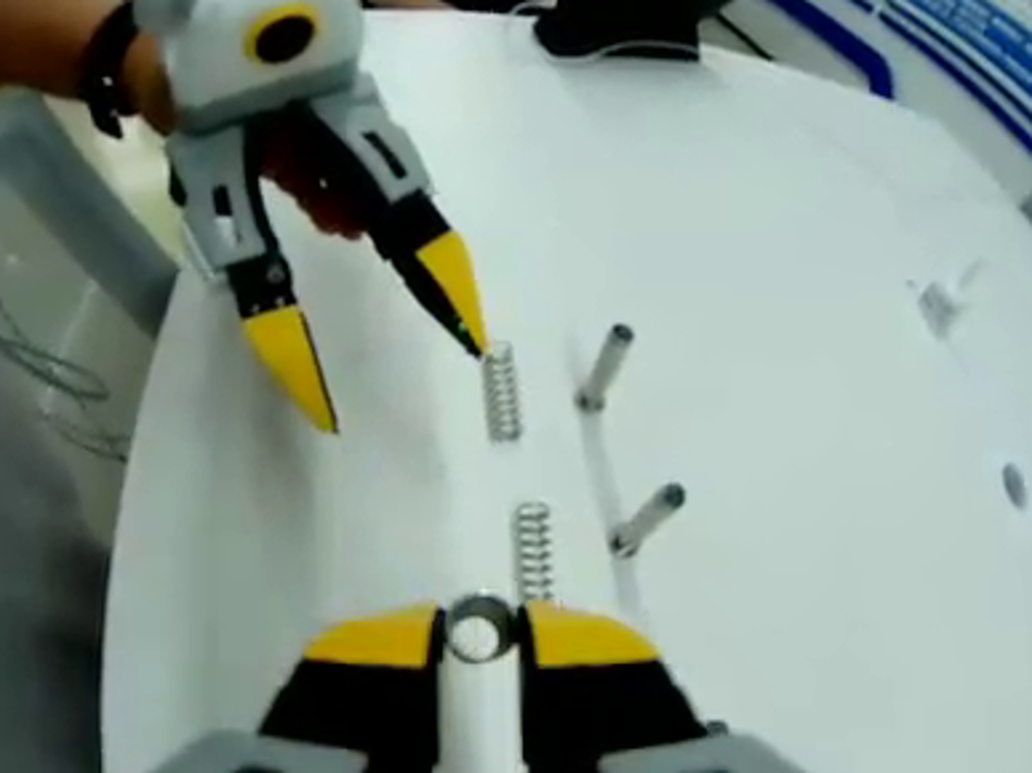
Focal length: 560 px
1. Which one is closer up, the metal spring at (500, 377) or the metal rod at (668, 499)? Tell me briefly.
Closer: the metal rod
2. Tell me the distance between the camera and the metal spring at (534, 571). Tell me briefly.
0.233 m from the camera.
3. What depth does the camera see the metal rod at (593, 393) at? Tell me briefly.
Depth: 0.279 m.
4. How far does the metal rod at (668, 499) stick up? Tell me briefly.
I'd say 0.058 m.
